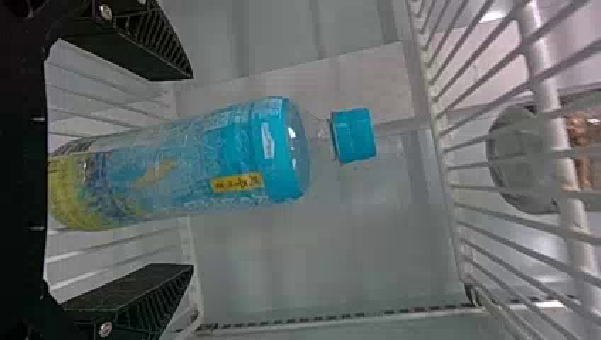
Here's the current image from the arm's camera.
| camera-nearest of pixel x=284, y=24 and the upright blue bottle located at x=234, y=160 | The upright blue bottle located at x=234, y=160 |
| camera-to-pixel x=581, y=40 distance | 29.4 cm |
| closer one (pixel x=172, y=60, pixel x=245, y=48) | Pixel x=172, y=60 |
| pixel x=543, y=169 depth (from camera) | 14.7 cm |
| farther-by pixel x=411, y=316 vs pixel x=160, y=316 | 14.8 cm |
| d(pixel x=543, y=169, the upright blue bottle located at x=234, y=160) | 15.2 cm |
